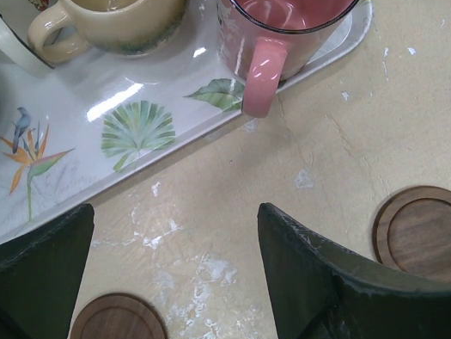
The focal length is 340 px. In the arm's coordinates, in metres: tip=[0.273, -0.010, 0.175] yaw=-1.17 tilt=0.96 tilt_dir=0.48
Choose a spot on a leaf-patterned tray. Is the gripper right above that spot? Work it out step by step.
Leaf-patterned tray: pixel (75, 131)
Where the gripper would land: (203, 204)
Gap right in the image ~ -0.120 m
Gap up in the image ~ 0.067 m
Image right, in the arm's axes = (cos(yaw), sin(yaw)) = (cos(-1.17), sin(-1.17)) = (0.390, -0.921)
Image up, in the arm's axes = (-sin(yaw), cos(yaw)) = (0.921, 0.390)
Move = gap right * image right + gap up * image up = -0.120 * (0.390, -0.921) + 0.067 * (0.921, 0.390) = (0.015, 0.137) m
Target = tip + move = (0.273, -0.010) + (0.015, 0.137) = (0.288, 0.127) m
Length of the move = sqrt(0.015**2 + 0.137**2) = 0.138 m
Lined up (within 0.02 m)? 0.138 >= 0.02, so no
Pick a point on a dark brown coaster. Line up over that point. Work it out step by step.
Dark brown coaster: pixel (118, 326)
Where the gripper would land: (203, 204)
Gap right in the image ~ -0.077 m
Gap up in the image ~ -0.110 m
Image right, in the arm's axes = (cos(yaw), sin(yaw)) = (cos(-1.17), sin(-1.17)) = (0.390, -0.921)
Image up, in the arm's axes = (-sin(yaw), cos(yaw)) = (0.921, 0.390)
Move = gap right * image right + gap up * image up = -0.077 * (0.390, -0.921) + (-0.110) * (0.921, 0.390) = (-0.131, 0.028) m
Target = tip + move = (0.273, -0.010) + (-0.131, 0.028) = (0.142, 0.018) m
Length of the move = sqrt((-0.131)**2 + 0.028**2) = 0.134 m
Already lined up (within 0.02 m)? 0.134 >= 0.02, so no
